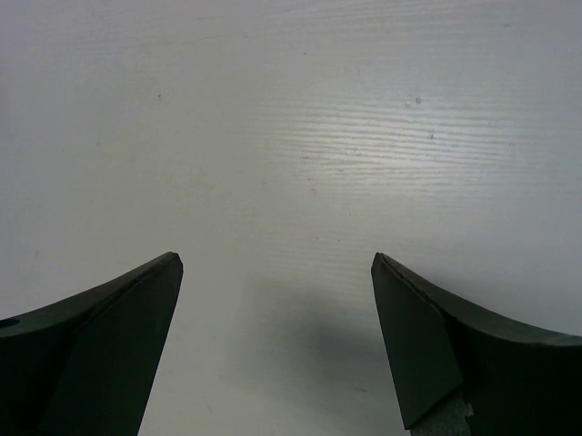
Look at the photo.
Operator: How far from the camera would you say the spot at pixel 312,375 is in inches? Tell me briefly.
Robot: Maybe 8.9 inches.
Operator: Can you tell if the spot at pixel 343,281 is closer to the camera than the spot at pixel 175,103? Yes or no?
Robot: yes
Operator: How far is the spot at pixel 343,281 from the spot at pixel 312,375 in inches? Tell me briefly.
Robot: My estimate is 2.6 inches.
